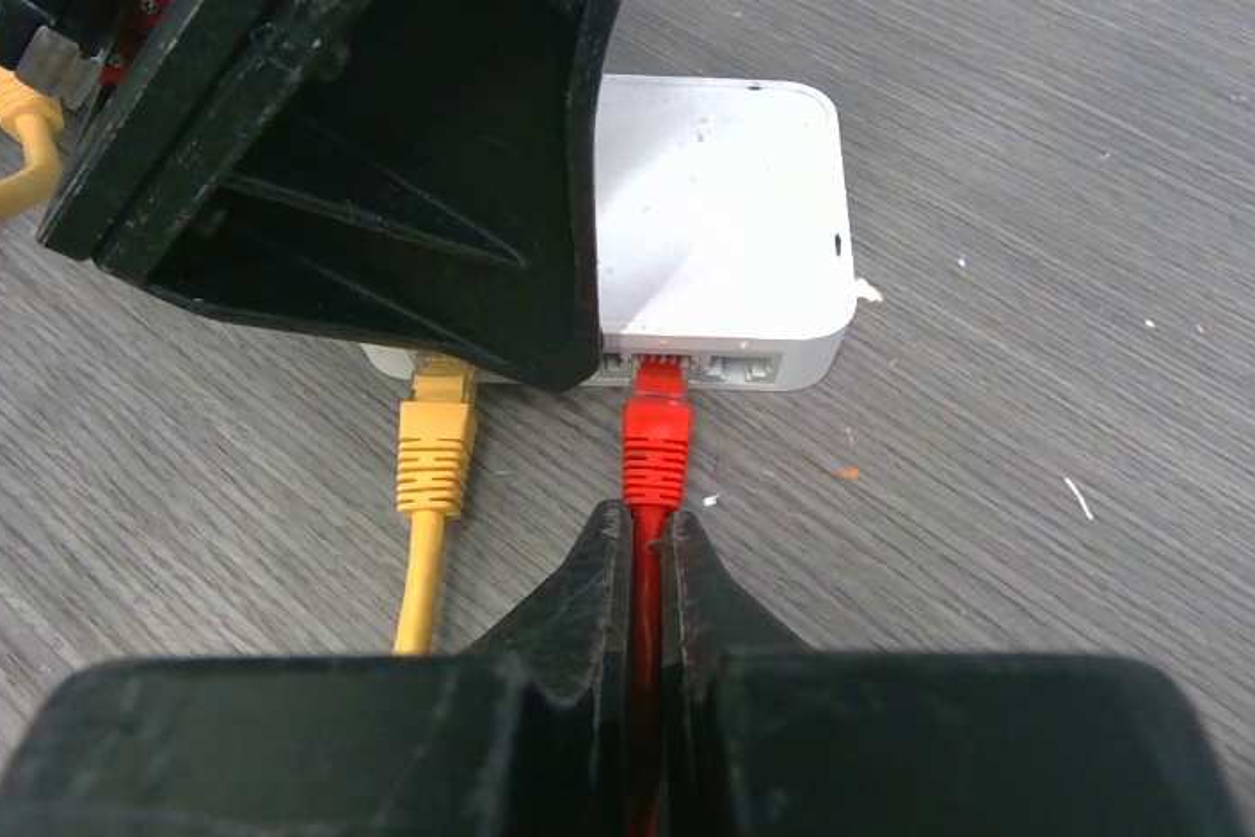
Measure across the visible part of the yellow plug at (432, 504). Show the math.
Real size ≈ 1.1 cm
Endpoints: (398, 503), (460, 505)
Apparent size = √((460 − 398)² + (505 − 503)²) = 62 px
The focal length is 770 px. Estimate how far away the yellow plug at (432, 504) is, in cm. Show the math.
Distance = focal length × real size ÷ apparent size = 770 × 1.1 ÷ 62 = 13.7 cm
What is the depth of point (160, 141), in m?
0.078
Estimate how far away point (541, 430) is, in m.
0.161
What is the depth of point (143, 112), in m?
0.075
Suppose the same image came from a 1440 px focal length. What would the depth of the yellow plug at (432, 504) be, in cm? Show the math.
Distance = focal length × real size ÷ apparent size = 1440 × 1.1 ÷ 62 = 25.5 cm
